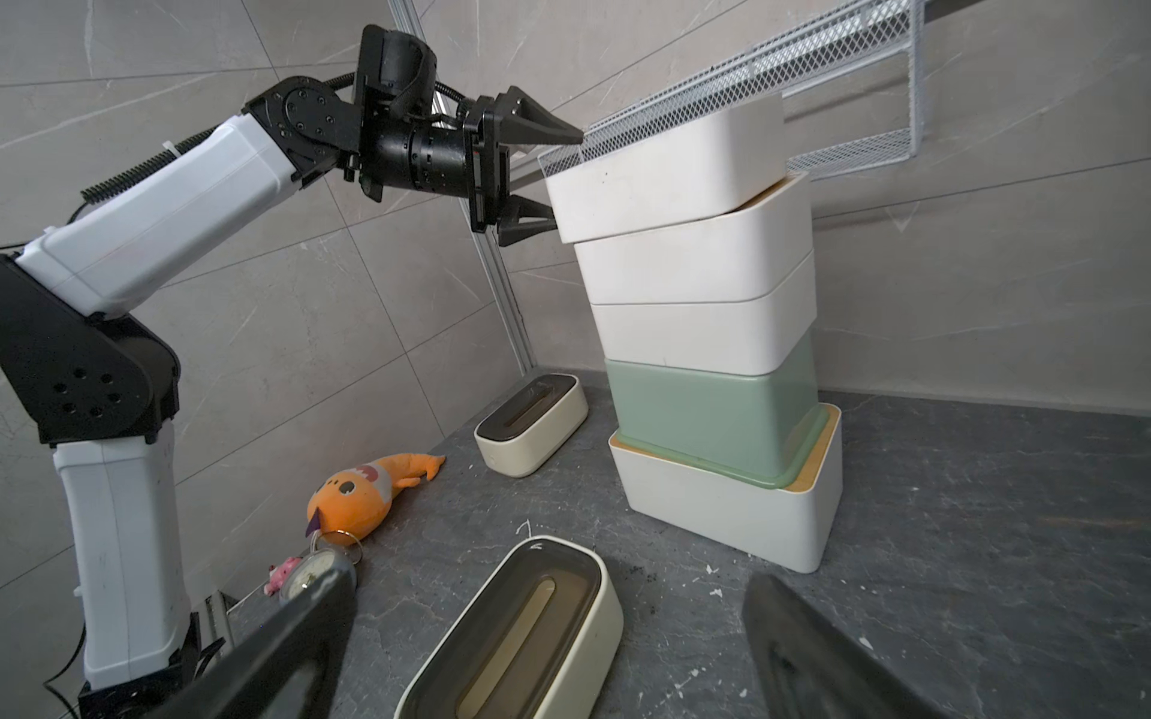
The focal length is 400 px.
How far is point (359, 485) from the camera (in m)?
0.610
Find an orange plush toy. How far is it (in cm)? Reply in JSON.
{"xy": [349, 505], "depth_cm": 58.8}
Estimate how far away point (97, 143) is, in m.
0.537
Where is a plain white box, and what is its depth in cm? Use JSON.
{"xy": [689, 173], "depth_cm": 27.8}
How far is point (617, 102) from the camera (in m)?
0.624
